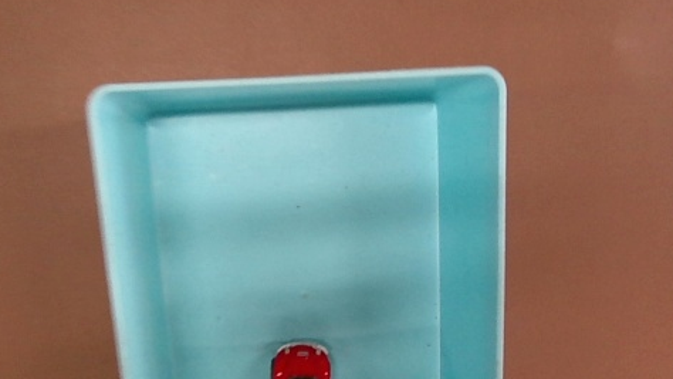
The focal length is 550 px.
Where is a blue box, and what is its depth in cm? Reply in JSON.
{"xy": [323, 209], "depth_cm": 42.6}
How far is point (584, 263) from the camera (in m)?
0.454
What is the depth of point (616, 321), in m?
0.465
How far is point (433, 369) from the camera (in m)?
0.457
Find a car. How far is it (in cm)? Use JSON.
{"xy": [300, 369], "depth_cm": 41.9}
